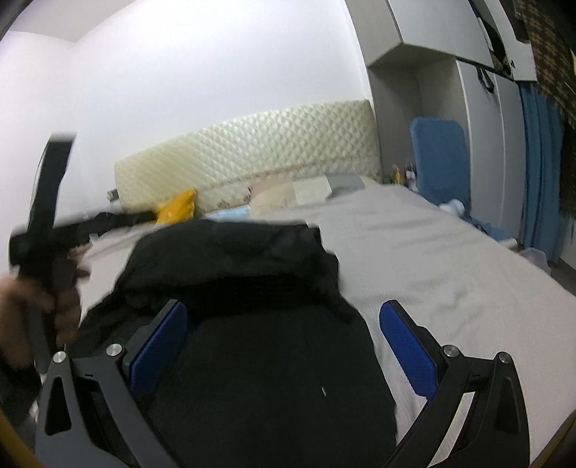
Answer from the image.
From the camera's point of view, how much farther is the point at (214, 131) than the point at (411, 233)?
63.3cm

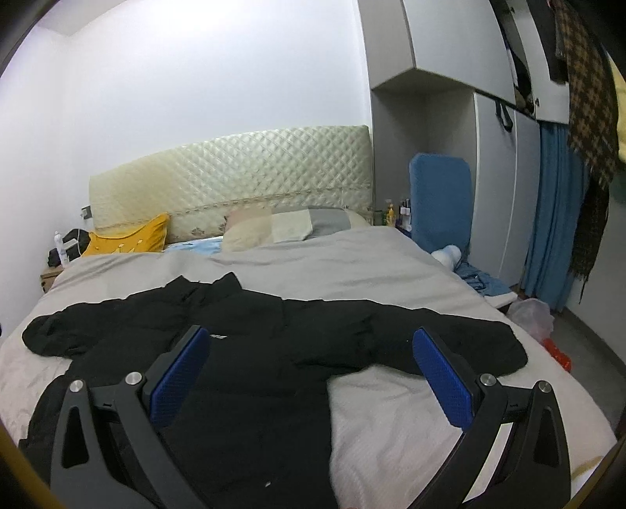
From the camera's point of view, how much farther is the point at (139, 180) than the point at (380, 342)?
72.7cm

